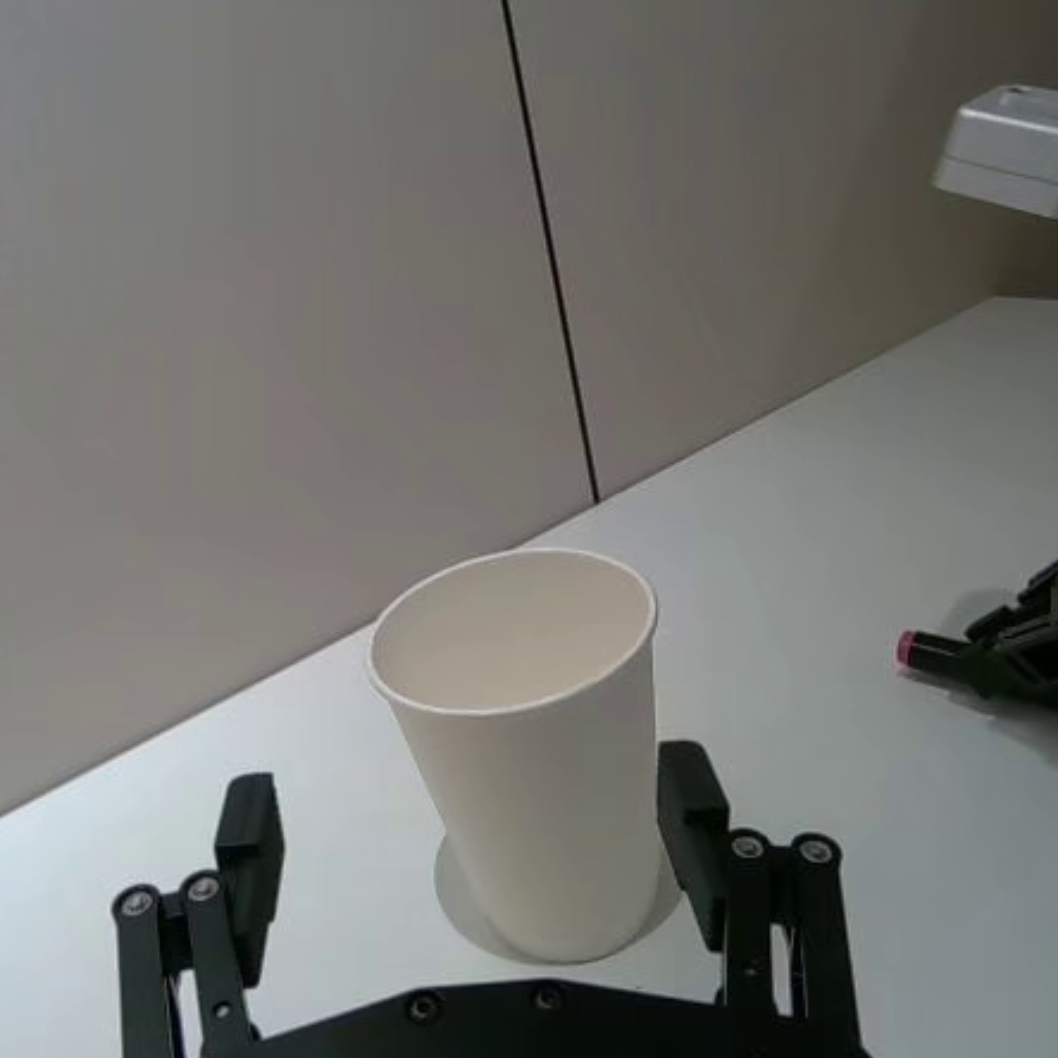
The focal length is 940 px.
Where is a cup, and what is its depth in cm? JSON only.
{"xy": [523, 780], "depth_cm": 25.1}
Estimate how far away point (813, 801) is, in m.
0.337
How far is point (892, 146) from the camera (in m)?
0.644
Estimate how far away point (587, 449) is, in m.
0.578
